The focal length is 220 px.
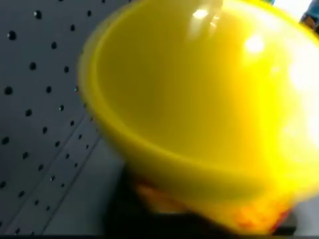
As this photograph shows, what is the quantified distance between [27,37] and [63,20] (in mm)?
38

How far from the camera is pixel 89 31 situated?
0.213 metres

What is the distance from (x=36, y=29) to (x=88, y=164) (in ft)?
0.505

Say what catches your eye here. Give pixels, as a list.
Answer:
- yellow lid (223, 99)

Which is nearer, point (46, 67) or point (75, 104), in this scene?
point (46, 67)

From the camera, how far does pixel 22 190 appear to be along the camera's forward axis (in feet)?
0.603

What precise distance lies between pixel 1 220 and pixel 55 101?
102 millimetres

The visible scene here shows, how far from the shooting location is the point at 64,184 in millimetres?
231

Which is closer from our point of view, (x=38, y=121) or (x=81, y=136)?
(x=38, y=121)

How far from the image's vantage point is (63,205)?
9.18 inches

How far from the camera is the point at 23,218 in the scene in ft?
0.628

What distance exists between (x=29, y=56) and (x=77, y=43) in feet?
0.172

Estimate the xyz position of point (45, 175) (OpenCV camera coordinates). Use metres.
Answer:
(-0.104, 0.052, 0.203)

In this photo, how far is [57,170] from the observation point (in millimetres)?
216

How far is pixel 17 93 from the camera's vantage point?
0.519ft

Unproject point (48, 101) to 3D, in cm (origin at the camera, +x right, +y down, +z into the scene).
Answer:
(-9.3, -1.5, 18.7)

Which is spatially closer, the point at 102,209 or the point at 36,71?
the point at 36,71

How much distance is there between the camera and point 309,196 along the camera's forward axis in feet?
0.730
